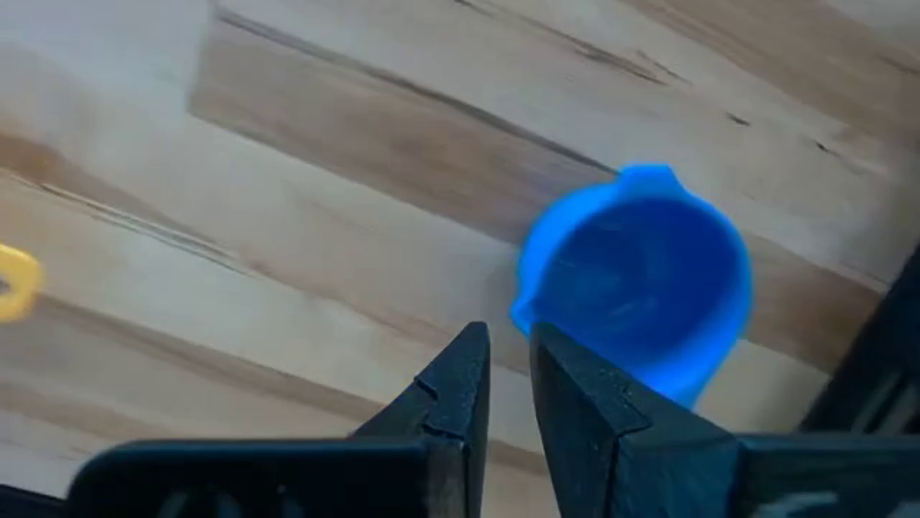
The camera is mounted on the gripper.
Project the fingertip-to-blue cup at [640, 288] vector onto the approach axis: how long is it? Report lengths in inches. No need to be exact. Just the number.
3
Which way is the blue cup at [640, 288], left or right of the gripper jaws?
right
